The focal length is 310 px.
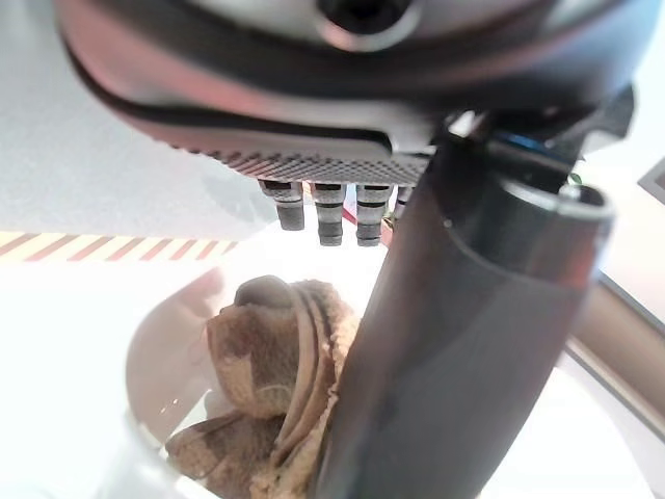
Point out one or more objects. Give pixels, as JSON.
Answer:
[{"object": "brown cloth", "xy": [275, 386]}, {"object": "white basket", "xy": [157, 355]}]

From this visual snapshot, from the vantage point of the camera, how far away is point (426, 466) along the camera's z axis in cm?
8.0

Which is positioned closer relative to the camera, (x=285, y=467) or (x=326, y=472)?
(x=326, y=472)

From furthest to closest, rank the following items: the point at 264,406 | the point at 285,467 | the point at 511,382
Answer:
1. the point at 264,406
2. the point at 285,467
3. the point at 511,382

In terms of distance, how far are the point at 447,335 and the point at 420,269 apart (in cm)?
1.6

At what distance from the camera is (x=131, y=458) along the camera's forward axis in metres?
0.168

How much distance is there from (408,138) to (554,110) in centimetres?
2.5

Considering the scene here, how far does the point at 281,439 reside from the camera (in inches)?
5.31

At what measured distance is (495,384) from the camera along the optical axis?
0.223ft

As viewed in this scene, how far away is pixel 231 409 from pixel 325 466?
0.343ft

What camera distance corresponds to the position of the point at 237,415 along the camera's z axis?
0.157m

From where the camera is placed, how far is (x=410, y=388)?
7.7 centimetres

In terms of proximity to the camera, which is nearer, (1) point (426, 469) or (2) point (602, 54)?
(2) point (602, 54)

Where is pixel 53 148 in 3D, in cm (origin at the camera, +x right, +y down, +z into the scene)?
(-78.4, -30.3, 83.2)

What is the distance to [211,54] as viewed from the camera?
0.166ft

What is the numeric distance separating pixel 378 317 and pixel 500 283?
3.1cm

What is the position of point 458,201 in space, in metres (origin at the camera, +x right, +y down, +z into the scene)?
(0.022, -0.012, 0.061)

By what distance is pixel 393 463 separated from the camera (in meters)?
0.084
